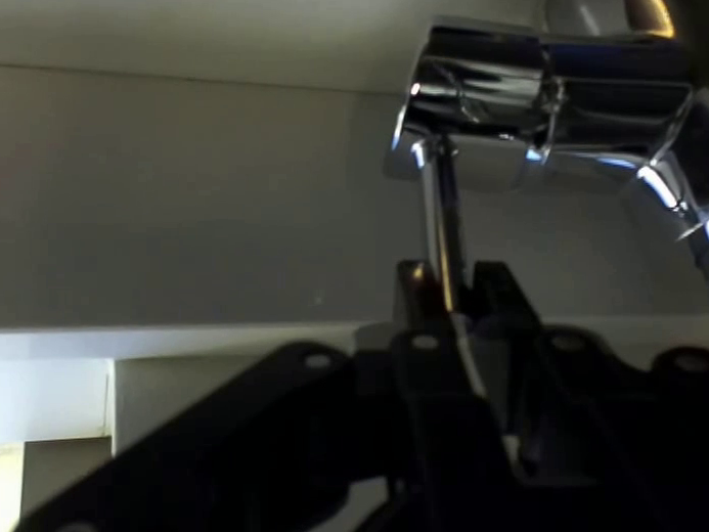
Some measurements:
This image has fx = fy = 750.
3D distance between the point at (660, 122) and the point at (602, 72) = 23 millimetres.
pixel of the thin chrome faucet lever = (441, 206)
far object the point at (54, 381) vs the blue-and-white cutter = Not in view.
